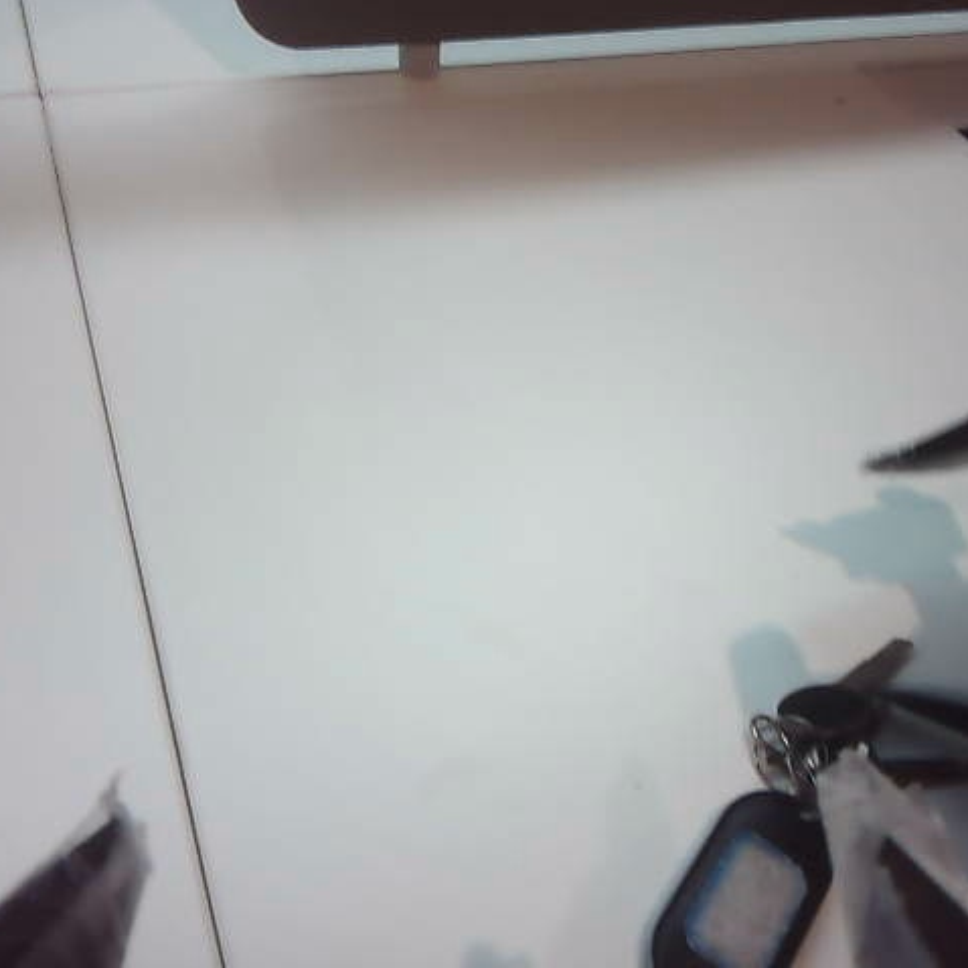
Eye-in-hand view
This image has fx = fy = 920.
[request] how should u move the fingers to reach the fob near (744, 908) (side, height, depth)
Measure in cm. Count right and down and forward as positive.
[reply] [5.4, 13.9, 9.6]
